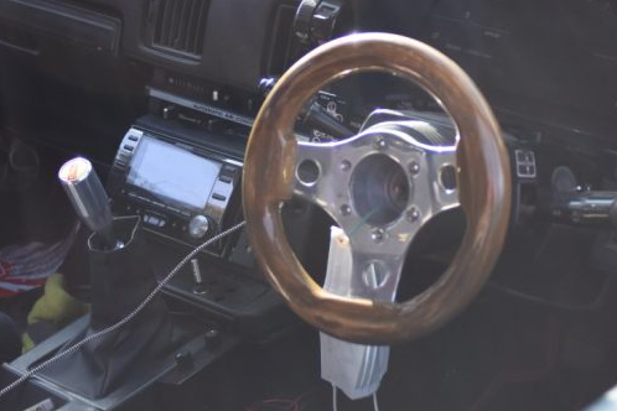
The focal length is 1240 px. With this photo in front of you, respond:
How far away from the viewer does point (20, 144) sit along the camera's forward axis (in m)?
3.45

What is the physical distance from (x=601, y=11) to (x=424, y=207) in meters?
0.72

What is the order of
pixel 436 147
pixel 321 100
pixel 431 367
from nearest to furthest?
1. pixel 436 147
2. pixel 321 100
3. pixel 431 367

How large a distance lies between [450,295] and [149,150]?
1.28 m

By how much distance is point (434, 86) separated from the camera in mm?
1537

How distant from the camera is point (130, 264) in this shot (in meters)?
2.43

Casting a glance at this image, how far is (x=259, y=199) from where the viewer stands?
67.4 inches

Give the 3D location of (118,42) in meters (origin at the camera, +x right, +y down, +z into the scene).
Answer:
(-0.43, -0.37, 2.78)

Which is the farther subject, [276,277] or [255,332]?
[255,332]

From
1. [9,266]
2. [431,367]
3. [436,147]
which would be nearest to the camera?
[436,147]

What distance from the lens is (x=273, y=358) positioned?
259 centimetres

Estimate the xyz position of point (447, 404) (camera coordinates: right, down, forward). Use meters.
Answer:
(0.30, 0.43, 2.76)

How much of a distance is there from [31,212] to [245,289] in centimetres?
120

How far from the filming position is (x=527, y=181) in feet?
6.44

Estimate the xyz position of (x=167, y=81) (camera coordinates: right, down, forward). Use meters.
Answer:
(-0.31, -0.28, 2.73)

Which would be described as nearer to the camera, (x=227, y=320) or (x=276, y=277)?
(x=276, y=277)

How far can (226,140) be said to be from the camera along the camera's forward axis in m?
2.65

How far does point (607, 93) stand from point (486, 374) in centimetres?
81

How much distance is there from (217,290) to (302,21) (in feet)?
1.95

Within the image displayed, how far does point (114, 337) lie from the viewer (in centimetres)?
240

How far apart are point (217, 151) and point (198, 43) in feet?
0.77

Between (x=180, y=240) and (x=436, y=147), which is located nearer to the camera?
(x=436, y=147)

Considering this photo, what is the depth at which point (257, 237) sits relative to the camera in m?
1.72
